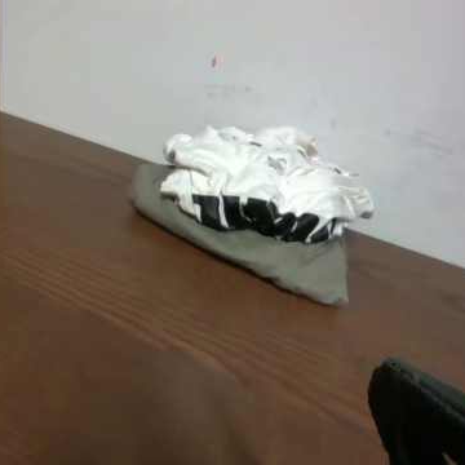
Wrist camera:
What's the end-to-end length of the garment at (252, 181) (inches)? 8.9 in
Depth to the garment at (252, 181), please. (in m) 0.438 m
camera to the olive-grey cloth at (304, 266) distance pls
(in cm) 42.8 cm
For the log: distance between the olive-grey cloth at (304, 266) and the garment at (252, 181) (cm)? 10.2 cm
